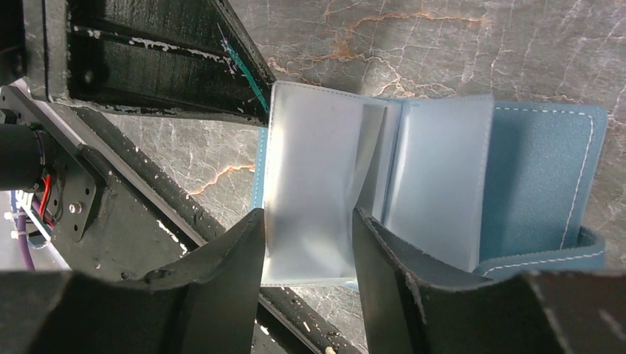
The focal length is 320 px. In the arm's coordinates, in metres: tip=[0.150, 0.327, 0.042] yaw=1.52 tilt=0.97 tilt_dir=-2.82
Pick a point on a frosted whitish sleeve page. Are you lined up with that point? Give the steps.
Frosted whitish sleeve page: pixel (314, 162)
Going straight down, the gripper lands at: (308, 214)
Offset right in the image ≈ 0.006 m
Offset up in the image ≈ 0.024 m
Image right, in the arm's axes = (cos(yaw), sin(yaw)) = (cos(1.52), sin(1.52)) = (0.051, 0.999)
Image up, in the arm's axes = (-sin(yaw), cos(yaw)) = (-0.999, 0.051)
Move = offset right × image right + offset up × image up = 0.006 × (0.051, 0.999) + 0.024 × (-0.999, 0.051) = (-0.024, 0.007) m
Target = tip + move = (0.150, 0.327) + (-0.024, 0.007) = (0.126, 0.334) m
Distance to move = √((-0.024)² + 0.007²) = 0.025 m
Lined up (within 0.02 m)? 0.025 ≥ 0.02, so no
